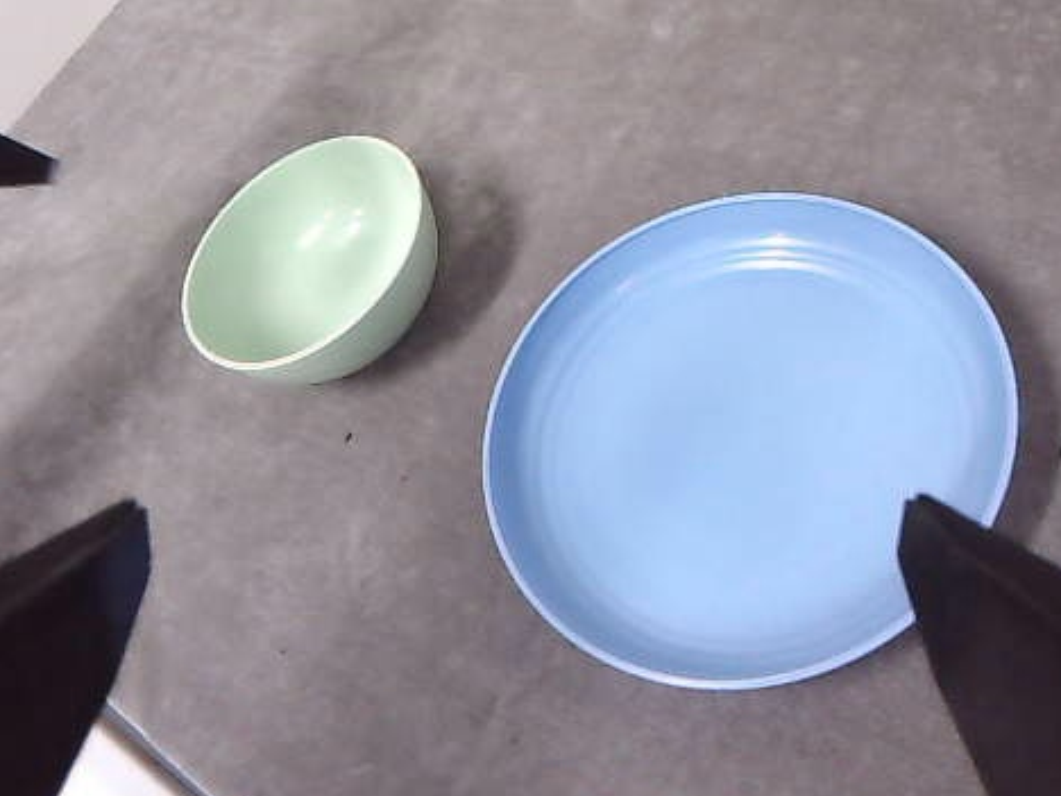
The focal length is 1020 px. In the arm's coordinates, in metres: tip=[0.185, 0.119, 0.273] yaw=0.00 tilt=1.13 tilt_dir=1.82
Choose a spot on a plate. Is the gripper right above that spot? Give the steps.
Plate: at (751, 436)
Where the gripper would land: below the image
Error right in the image ~ -0.024 m
Error up in the image ~ 0.153 m
Image right, in the arm's axes = (cos(yaw), sin(yaw)) = (cos(0.00), sin(0.00)) = (1.000, 0.000)
Image up, in the arm's axes = (-sin(yaw), cos(yaw)) = (0.000, 1.000)
Move = error right * image right + error up * image up = -0.024 * (1.000, 0.000) + 0.153 * (0.000, 1.000) = (-0.024, 0.153) m
Target = tip + move = (0.185, 0.119) + (-0.024, 0.153) = (0.161, 0.272) m
Length of the move = sqrt((-0.024)**2 + 0.153**2) = 0.155 m
Lined up (within 0.02 m)? 0.155 >= 0.02, so no
